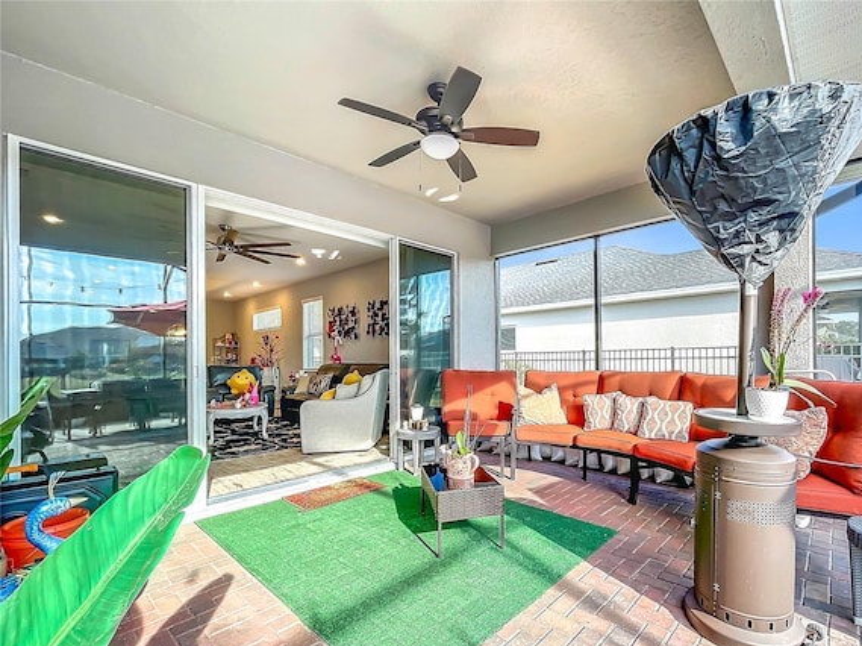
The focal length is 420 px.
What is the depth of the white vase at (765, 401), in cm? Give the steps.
Opposite edges: (746, 402), (788, 402)
Real size ≈ 18.1 cm
Apparent size = 788 − 746 = 42 px
Depth = focal length × real size / apparent size = 420 × 18.1 / 42 = 181.0 cm
